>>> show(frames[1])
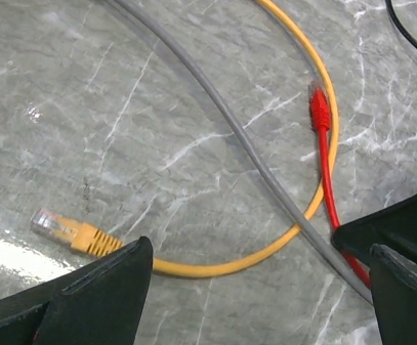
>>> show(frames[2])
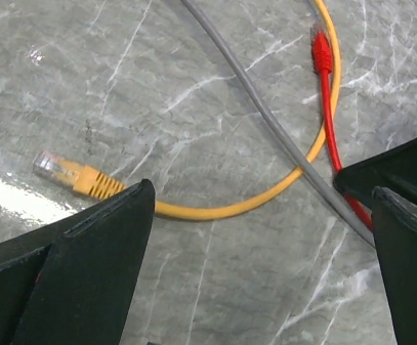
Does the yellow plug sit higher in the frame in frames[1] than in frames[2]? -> no
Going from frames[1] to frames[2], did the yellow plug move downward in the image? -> no
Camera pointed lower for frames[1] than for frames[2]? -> no
